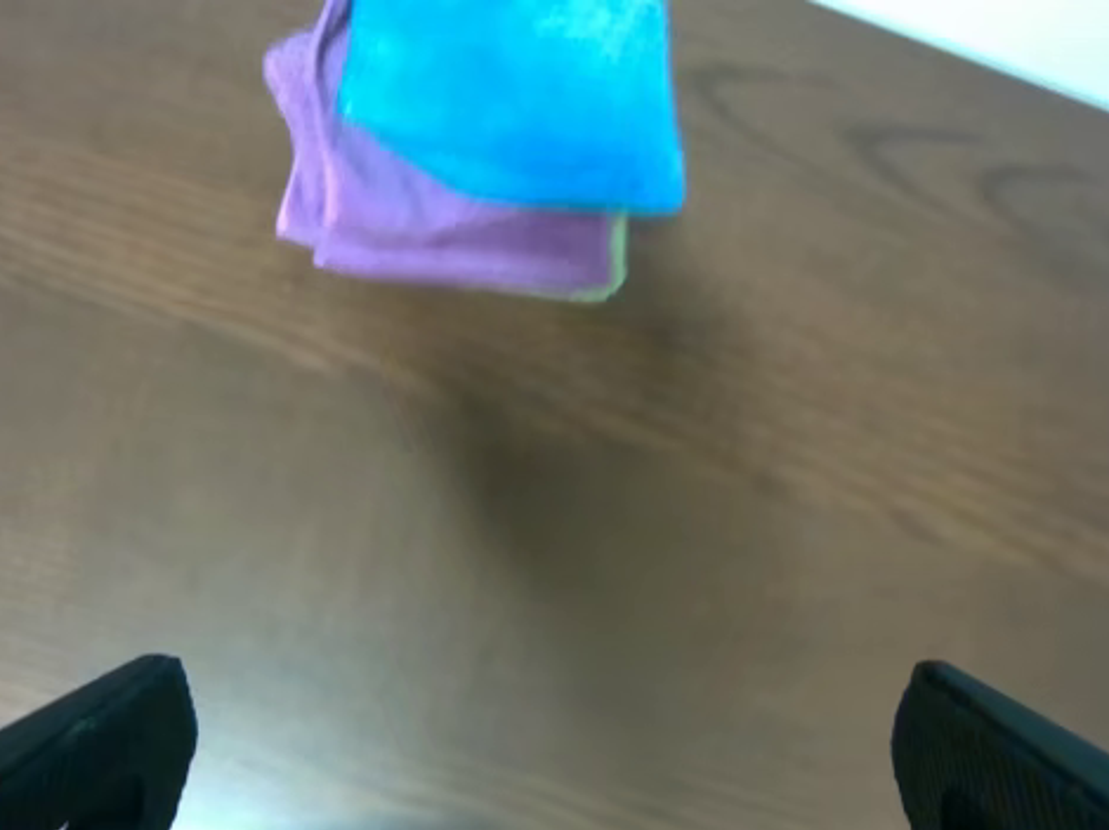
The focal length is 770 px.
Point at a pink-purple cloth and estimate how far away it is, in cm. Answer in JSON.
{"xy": [392, 227], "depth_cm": 33.6}
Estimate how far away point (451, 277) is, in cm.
37.9
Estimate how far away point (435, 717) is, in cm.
34.5
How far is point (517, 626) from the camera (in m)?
0.363
